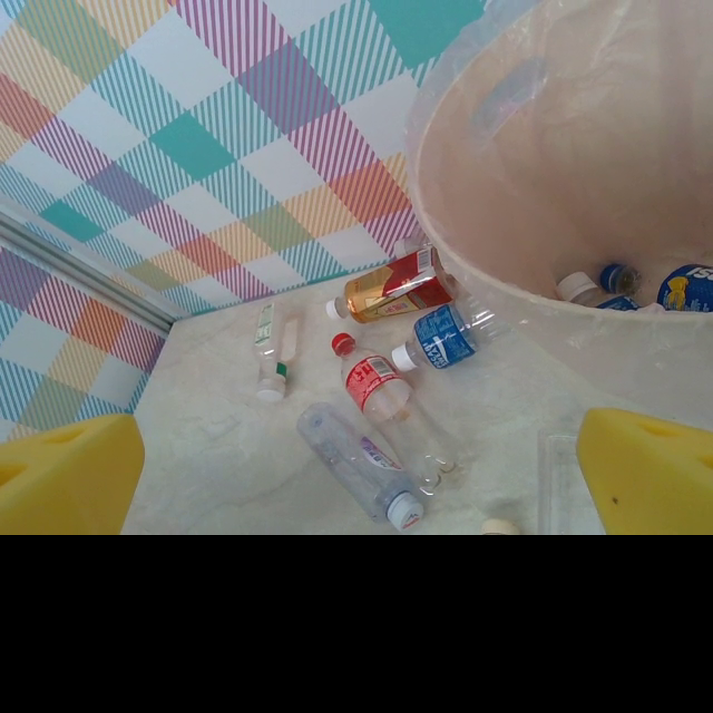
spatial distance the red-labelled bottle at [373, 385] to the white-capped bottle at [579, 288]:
0.234m.
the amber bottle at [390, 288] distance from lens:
0.561m.
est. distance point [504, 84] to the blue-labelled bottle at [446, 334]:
0.262m.
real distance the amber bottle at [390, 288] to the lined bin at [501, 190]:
0.251m.
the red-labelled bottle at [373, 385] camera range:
0.489m.
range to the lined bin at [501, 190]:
0.334m.
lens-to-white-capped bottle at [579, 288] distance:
0.399m.
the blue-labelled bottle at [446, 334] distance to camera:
0.475m.
